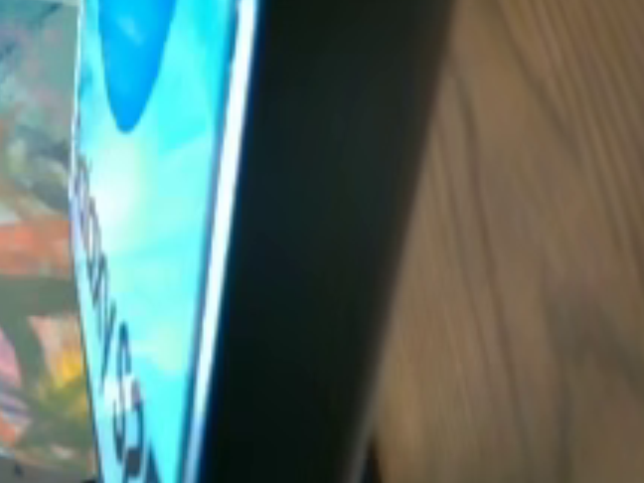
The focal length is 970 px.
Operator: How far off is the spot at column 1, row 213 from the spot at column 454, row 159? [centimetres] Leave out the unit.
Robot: 69.0
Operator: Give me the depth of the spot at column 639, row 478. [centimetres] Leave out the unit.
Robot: 36.2
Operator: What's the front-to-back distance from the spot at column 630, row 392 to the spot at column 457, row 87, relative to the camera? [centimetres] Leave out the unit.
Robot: 16.2
